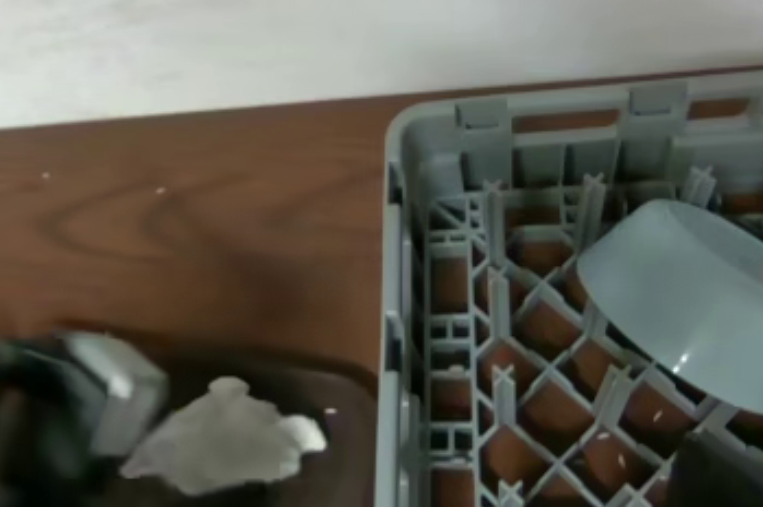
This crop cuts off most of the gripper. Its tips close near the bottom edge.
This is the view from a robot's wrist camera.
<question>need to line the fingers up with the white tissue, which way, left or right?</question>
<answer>left</answer>
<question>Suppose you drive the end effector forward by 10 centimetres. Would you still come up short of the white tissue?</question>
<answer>yes</answer>
